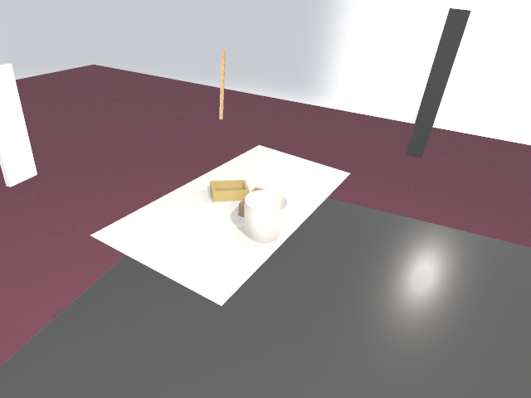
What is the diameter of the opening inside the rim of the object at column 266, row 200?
approx. 92 millimetres
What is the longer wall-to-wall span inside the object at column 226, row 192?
approx. 80 millimetres
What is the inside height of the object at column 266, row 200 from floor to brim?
approx. 80 millimetres
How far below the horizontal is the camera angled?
approx. 30°
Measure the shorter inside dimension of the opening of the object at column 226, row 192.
approx. 49 millimetres
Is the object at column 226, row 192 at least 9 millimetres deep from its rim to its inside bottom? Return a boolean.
true
